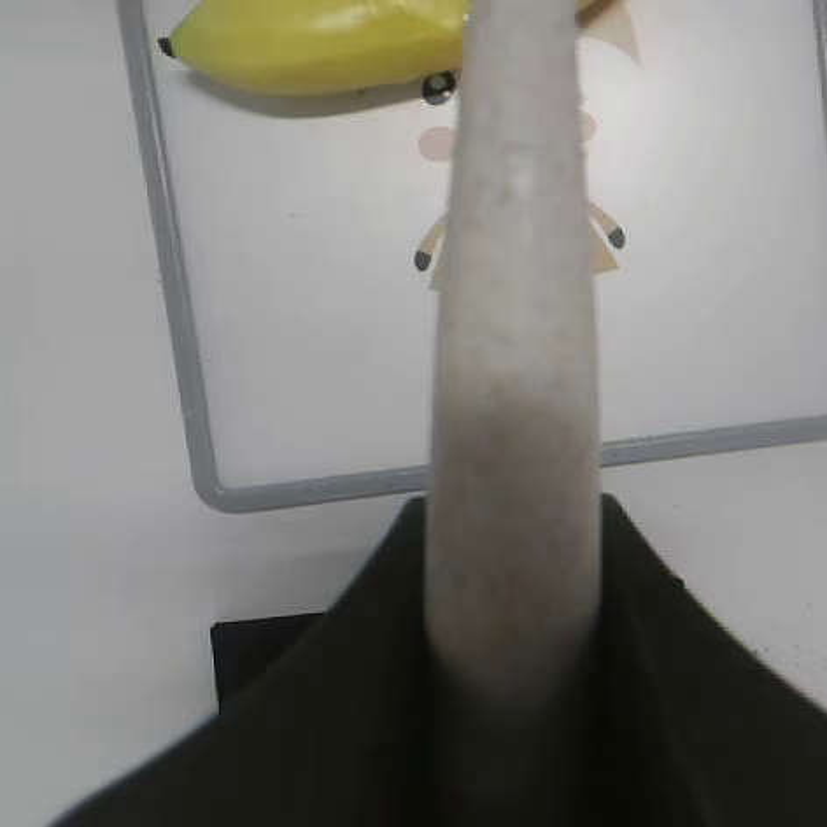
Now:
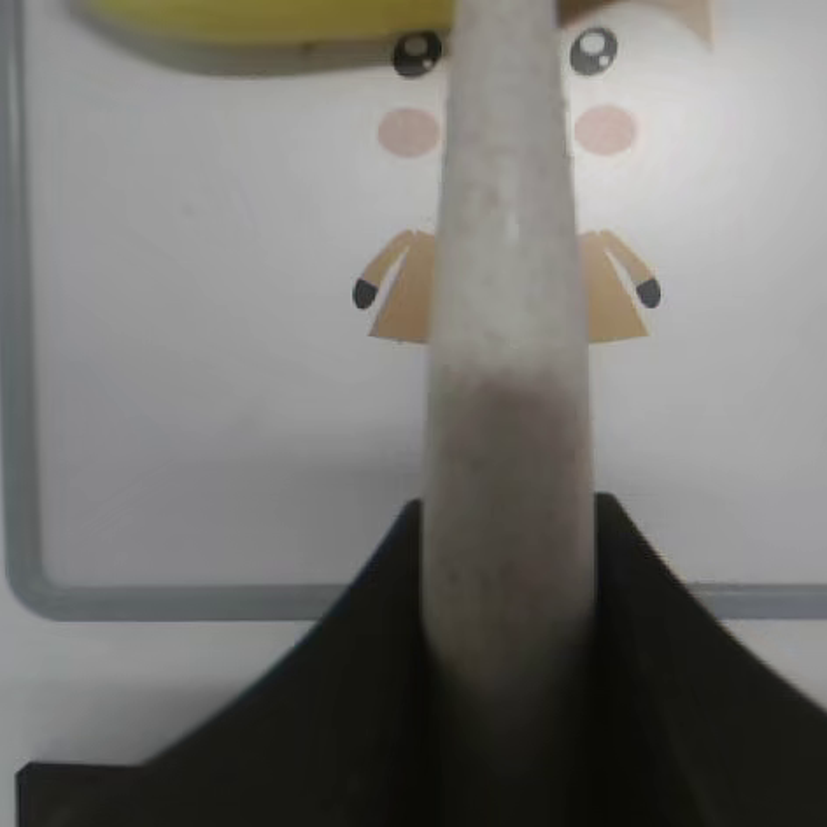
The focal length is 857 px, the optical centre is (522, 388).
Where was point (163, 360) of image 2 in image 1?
[284, 321]
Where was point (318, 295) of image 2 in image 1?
[388, 264]
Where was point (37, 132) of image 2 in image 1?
[175, 170]
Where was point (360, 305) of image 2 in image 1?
[420, 269]
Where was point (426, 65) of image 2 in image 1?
[446, 95]
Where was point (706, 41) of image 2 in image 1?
[636, 58]
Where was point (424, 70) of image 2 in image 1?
[445, 99]
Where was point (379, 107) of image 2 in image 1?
[416, 128]
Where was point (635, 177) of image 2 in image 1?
[598, 159]
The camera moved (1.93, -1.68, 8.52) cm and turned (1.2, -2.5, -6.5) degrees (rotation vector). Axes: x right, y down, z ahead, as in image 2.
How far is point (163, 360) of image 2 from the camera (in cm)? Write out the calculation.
In image 1: (284, 321)
Lens distortion: small
With the camera's turn undone = (284, 321) rotated by (-1.2, 2.5, 6.5) degrees = (332, 316)
Parallax in x = 332 - 163 = 169 px
Pixels from centre = 332 - 522 = -190 px
Depth = (focal length × move right - pixels from centre × move ahead) / parallax = (857 × 1.93 - (-190) × 8.52) / 169 = (1654.01 - (-1618.8)) / 169 = 3272.81 / 169 = 19.4 cm
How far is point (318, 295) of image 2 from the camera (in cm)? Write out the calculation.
In image 1: (388, 264)
Lens distortion: small
With the camera's turn undone = (388, 264) rotated by (-1.2, 2.5, 6.5) degrees = (440, 271)
Parallax in x = 440 - 318 = 122 px
Pixels from centre = 440 - 522 = -82 px
Depth = (focal length × move right - pixels from centre × move ahead) / parallax = (857 × 1.93 - (-82) × 8.52) / 122 = (1654.01 - (-698.64)) / 122 = 2352.65 / 122 = 19.3 cm
